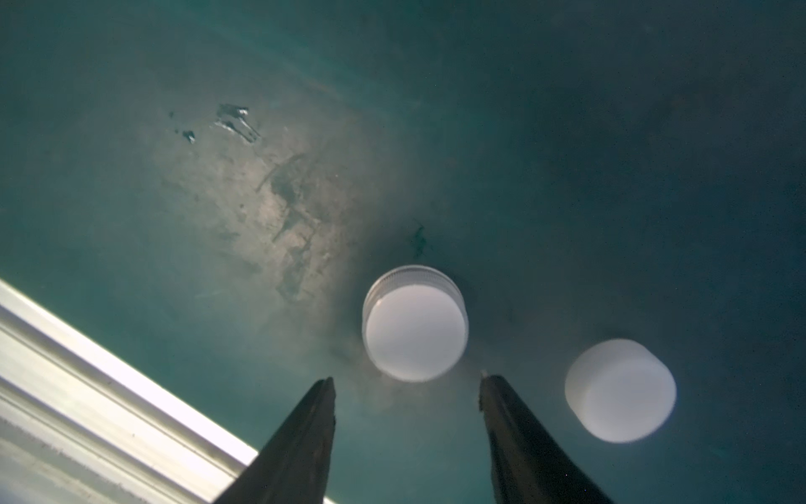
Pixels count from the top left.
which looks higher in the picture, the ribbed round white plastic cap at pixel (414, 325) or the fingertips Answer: the ribbed round white plastic cap at pixel (414, 325)
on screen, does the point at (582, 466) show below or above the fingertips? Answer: below
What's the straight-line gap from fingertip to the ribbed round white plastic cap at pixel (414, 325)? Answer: 2.2 cm
